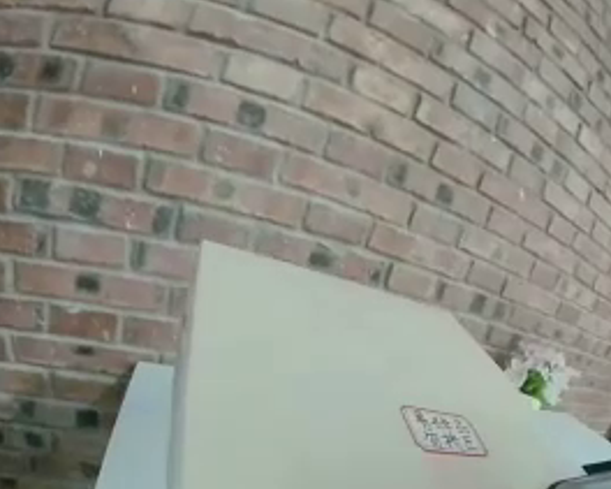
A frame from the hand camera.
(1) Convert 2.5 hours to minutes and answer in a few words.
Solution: 150 minutes
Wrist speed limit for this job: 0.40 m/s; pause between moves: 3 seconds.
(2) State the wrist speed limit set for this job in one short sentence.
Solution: The wrist speed limit is 0.40 m/s.
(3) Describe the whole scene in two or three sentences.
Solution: A large, plain cream-coloured box-like object with a small red-outlined label stands in front of a brick wall. Pale flowers with green leaves are to its right, and light-coloured surfaces show on either side of it. A bit of a dark object is visible in the bottom right corner.
(4) Looking at this photo, what's the depth of the spot at pixel (63, 253) in centimetres? A rough figure will do.
Solution: Depth: 46 centimetres.
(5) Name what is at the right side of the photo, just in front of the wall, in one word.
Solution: Flowers
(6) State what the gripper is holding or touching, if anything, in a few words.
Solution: Can't tell; no grip is clearly visible.
